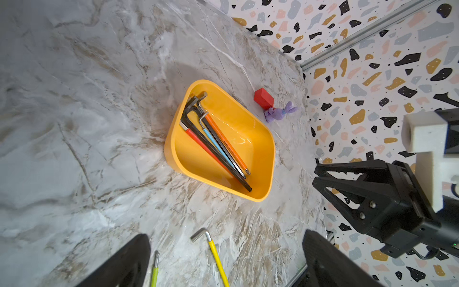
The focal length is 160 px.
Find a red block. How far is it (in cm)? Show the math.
Position in the image: (263, 99)
Opposite edges: (256, 91), (271, 107)
Apparent size = √((271 - 256)² + (107 - 91)²) = 22 px
Physical size ≈ 6.3 cm
Distance = focal length × physical size / apparent size = 160 × 6.3 / 22 = 45.8 cm
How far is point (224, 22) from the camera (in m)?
0.42
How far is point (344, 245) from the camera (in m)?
0.68
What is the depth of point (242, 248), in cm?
36.8
